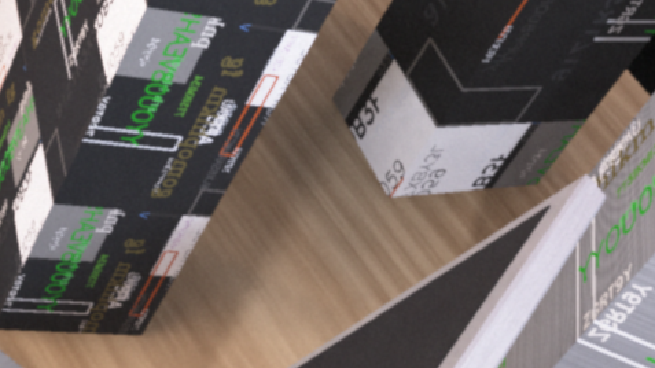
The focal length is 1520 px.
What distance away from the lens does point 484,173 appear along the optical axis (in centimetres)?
68.6

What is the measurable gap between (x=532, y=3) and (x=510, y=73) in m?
0.043

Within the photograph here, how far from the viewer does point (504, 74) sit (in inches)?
24.64

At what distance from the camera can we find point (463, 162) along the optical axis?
0.669 m

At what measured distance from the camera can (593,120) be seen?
0.777 meters

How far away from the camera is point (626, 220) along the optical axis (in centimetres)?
48.5

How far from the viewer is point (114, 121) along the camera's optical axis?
46.1cm

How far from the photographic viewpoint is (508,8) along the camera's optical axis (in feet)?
1.954

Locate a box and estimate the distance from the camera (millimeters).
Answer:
(526, 7), 593 millimeters

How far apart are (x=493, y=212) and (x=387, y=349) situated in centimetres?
33.0

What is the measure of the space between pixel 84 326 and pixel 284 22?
153 mm

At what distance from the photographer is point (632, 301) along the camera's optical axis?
18.45 inches

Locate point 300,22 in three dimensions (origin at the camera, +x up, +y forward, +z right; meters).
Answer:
(0.048, 0.449, -0.008)

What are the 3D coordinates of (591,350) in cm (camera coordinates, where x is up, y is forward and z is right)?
(-5.4, 48.5, 8.5)
